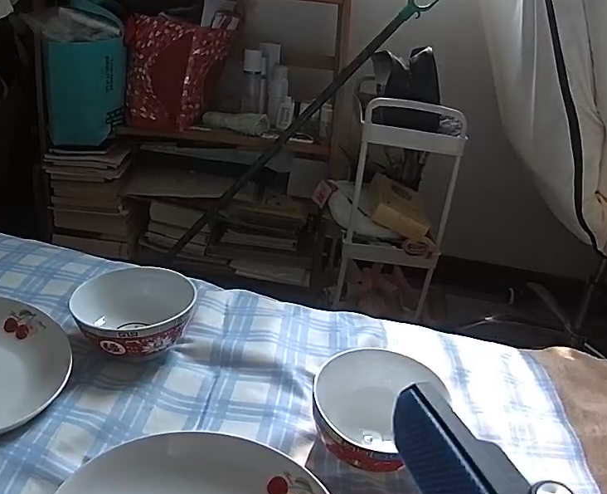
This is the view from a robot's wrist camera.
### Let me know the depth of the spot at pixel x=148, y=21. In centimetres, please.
97.0 centimetres

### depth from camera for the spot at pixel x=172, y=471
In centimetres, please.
32.3 centimetres

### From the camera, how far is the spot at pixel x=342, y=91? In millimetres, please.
1051 millimetres

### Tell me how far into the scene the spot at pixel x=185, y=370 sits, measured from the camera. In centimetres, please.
42.9 centimetres

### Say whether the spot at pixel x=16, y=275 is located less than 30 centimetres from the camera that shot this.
no

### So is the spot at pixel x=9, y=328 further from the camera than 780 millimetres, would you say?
no

